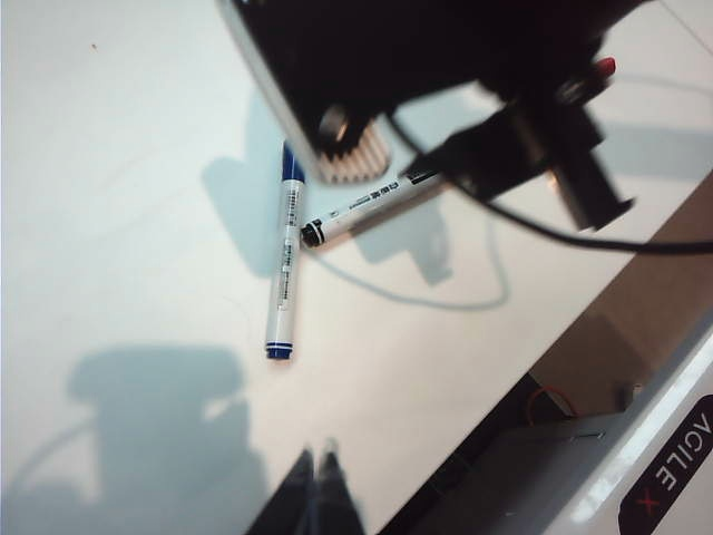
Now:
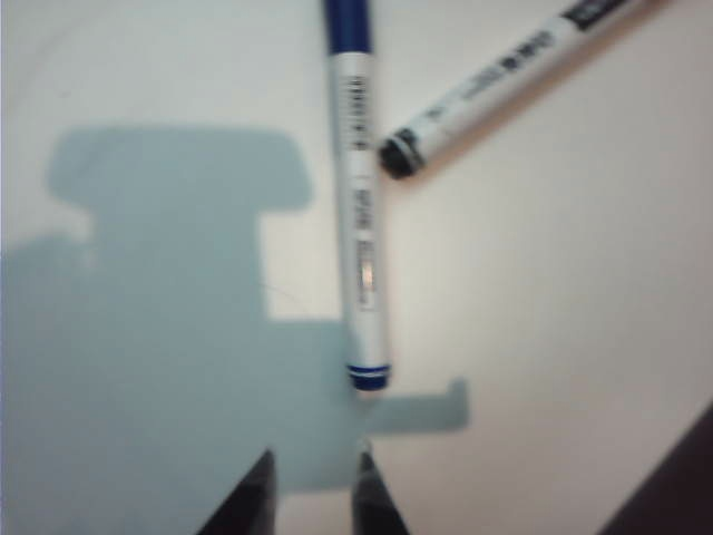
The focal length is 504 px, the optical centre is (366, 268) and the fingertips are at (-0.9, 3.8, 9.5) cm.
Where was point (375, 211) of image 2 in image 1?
[295, 258]
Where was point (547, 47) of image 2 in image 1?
[395, 189]
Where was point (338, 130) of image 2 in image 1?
[280, 216]
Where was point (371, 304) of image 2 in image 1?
[285, 306]
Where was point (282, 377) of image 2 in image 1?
[226, 351]
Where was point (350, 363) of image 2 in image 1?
[268, 342]
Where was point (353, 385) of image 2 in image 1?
[269, 354]
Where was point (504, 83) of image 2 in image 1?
[371, 203]
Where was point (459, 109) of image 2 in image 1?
[346, 213]
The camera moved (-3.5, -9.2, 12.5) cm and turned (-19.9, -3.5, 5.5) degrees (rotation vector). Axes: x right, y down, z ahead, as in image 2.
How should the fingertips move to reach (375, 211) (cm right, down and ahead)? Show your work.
Match in image 1: (295, 258)
Lens distortion: small
With the camera's turn undone = (295, 258) rotated by (19.9, 3.5, -5.5) degrees = (313, 81)
Disparity in y = 81 - 211 = -130 px
Pixels from centre = 81 - 268 = -187 px
Depth = (focal length × move down - pixels from centre × move ahead) / disparity = (504 × (-9.2) - (-187) × 12.5) / (-130) = (-4636.8 - (-2337.5)) / (-130) = -2299.3 / (-130) = 17.7 cm
Right of the camera = (x - centre x) × depth / focal length = (375 - 366) × 17.7 / 504 = 0.3 cm
Down from the camera = (y - centre y) × depth / focal length = (211 - 268) × 17.7 / 504 = -2.0 cm
Offset = (right, down, depth) - fingertips = (0.3, -2.0, 17.7) - (-0.9, 3.8, 9.5) = (1.2, -5.8, 8.2) cm
Between the fingers? no
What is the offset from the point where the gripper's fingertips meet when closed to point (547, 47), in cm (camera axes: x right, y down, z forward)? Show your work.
Match in image 1: (395, 189)
Lens distortion: small
With the camera's turn undone = (395, 189) rotated by (19.9, 3.5, -5.5) degrees = (414, -15)
Disparity in x = 414 - 547 = -133 px
Pixels from centre = 414 - 366 = 48 px
Depth = (focal length × move right - pixels from centre × move ahead) / disparity = (504 × (-3.5) - 48 × 12.5) / (-133) = (-1764 - 600) / (-133) = -2364 / (-133) = 17.8 cm
Right of the camera = (x - centre x) × depth / focal length = (547 - 366) × 17.8 / 504 = 6.4 cm
Down from the camera = (y - centre y) × depth / focal length = (47 - 268) × 17.8 / 504 = -7.8 cm
Offset = (right, down, depth) - fingertips = (6.4, -7.8, 17.8) - (-0.9, 3.8, 9.5) = (7.3, -11.6, 8.3) cm
Between the fingers? no
